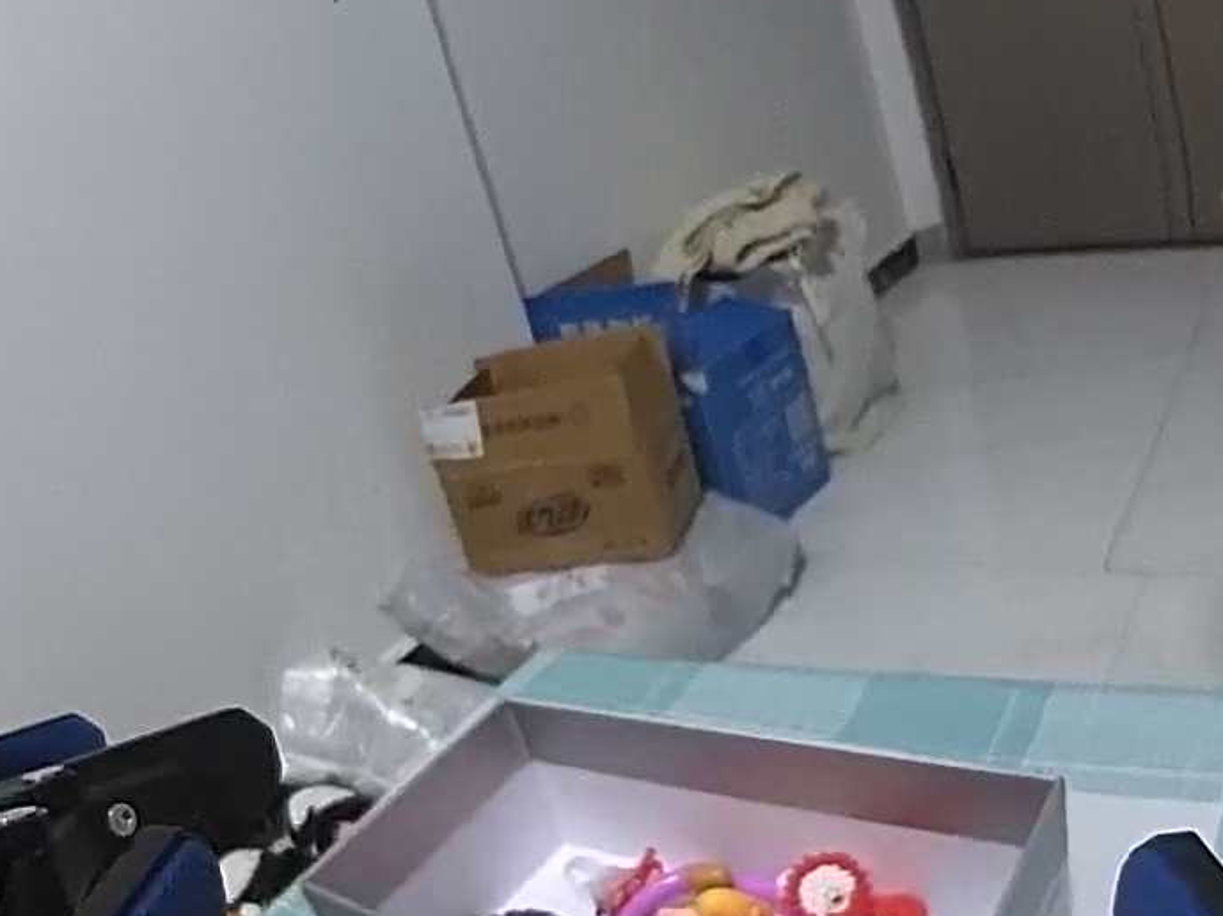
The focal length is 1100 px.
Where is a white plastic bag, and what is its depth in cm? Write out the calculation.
Position in the image: (691, 608)
Edge pixels: (424, 642), (800, 557)
Size in pixels = sqrt((800 - 424)^2 + (642 - 557)^2) = 385 px
True size ≈ 45.9 cm
Distance from the camera = focal length * true size / size in pixels = 1100 * 45.9 / 385 = 131.1 cm
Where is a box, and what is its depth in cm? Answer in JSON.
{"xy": [483, 831], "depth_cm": 33.6}
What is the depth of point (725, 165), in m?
1.892
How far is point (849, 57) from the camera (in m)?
2.311
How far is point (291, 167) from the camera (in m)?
1.140
